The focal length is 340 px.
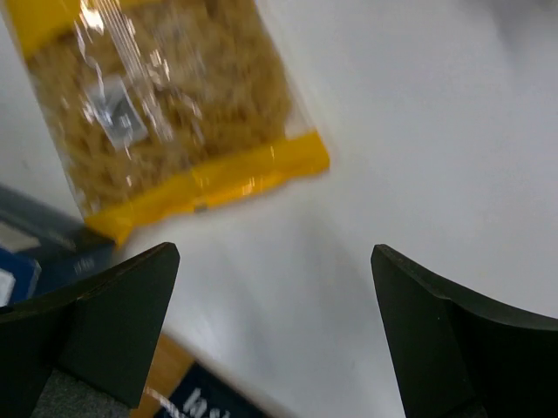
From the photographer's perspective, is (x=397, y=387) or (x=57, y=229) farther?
(x=397, y=387)

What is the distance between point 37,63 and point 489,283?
36.6 centimetres

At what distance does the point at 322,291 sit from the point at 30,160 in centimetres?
25.0

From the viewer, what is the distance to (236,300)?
0.910 feet

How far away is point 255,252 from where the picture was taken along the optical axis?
27.4 cm

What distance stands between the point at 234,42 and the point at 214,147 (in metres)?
0.072

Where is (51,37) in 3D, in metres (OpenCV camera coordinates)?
(-0.141, -0.102, 0.203)

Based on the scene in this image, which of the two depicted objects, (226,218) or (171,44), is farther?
(226,218)

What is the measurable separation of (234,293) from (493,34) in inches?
11.37

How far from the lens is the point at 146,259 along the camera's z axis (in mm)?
119

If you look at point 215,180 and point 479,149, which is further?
point 479,149

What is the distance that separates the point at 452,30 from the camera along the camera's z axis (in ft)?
0.863

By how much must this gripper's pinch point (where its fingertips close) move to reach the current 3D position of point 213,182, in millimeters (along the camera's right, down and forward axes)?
(-47, -36, 95)

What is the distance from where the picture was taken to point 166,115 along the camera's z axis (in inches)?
8.64

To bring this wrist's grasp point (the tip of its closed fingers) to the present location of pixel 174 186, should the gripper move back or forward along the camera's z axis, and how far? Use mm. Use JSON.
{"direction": "forward", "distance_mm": 90}

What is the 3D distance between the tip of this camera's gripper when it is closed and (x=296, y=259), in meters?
0.130

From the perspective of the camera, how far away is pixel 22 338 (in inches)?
2.52

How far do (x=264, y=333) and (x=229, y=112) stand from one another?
0.176 metres

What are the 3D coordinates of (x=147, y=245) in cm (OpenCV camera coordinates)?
(-11.1, 3.1, 27.1)

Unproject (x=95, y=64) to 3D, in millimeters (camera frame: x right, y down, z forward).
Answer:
(-116, -87, 205)

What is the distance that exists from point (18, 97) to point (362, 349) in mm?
335

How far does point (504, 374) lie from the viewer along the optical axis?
2.29 inches

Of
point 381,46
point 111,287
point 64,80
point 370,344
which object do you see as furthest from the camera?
point 370,344

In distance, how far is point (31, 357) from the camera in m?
0.066

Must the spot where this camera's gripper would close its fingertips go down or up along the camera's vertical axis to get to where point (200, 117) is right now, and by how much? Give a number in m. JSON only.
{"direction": "up", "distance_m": 0.078}

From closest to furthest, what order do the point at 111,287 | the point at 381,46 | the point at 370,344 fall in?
the point at 111,287 < the point at 381,46 < the point at 370,344

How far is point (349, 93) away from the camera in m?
0.266
